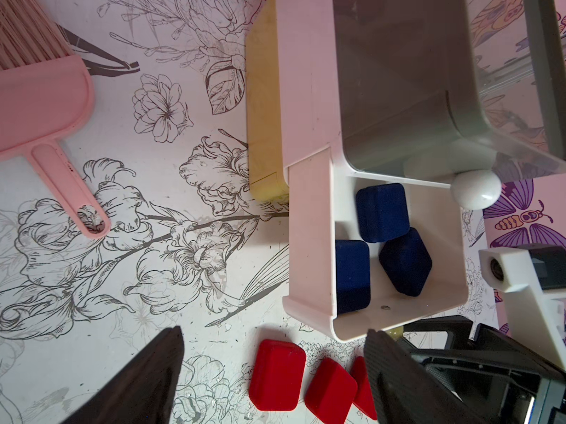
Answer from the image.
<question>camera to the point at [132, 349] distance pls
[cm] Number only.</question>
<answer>20.4</answer>
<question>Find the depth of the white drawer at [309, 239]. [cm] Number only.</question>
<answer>18.0</answer>
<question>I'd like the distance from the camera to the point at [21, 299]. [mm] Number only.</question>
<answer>171</answer>
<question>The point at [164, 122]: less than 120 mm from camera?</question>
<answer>nope</answer>
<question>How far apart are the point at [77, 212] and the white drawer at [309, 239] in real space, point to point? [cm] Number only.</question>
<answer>19.0</answer>
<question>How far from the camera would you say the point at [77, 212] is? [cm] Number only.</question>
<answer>19.1</answer>
